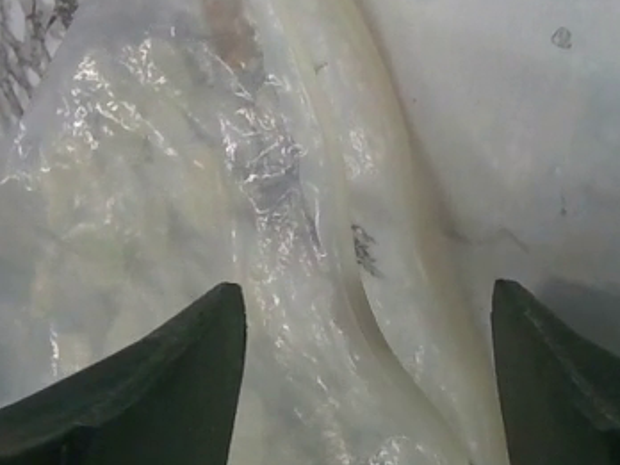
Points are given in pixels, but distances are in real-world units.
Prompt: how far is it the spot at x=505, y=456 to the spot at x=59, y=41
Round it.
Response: 0.26 m.

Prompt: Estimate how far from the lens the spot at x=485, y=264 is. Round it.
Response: 0.16 m.

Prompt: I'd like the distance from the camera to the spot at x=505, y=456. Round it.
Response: 0.17 m.

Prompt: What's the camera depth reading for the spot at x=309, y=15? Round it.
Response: 0.19 m.

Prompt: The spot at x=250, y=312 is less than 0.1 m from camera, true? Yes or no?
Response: No.

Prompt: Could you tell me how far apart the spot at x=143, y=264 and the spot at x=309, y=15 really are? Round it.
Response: 0.15 m.

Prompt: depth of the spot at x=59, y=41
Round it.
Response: 0.32 m.

